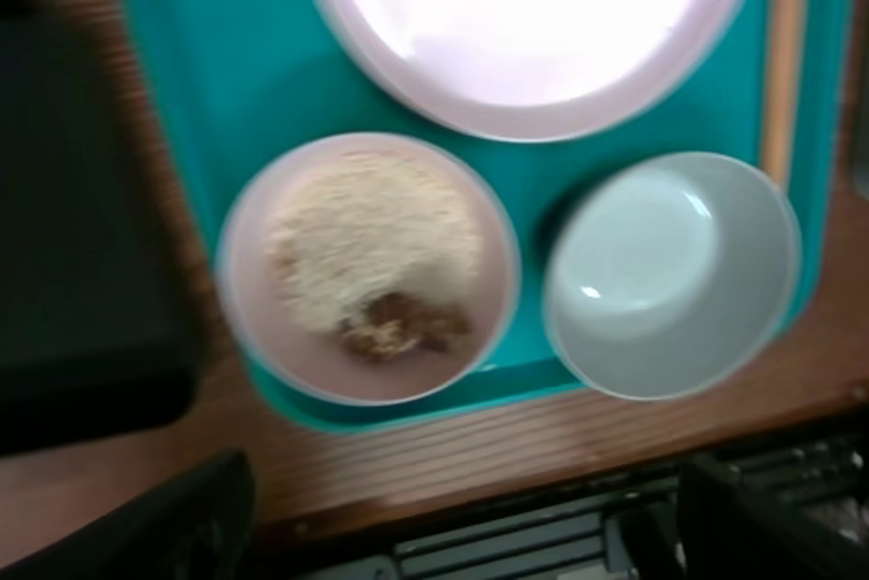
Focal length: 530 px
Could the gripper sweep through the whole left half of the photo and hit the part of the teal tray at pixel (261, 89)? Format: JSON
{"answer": "yes"}
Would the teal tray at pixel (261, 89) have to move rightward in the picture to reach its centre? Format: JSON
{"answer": "yes"}
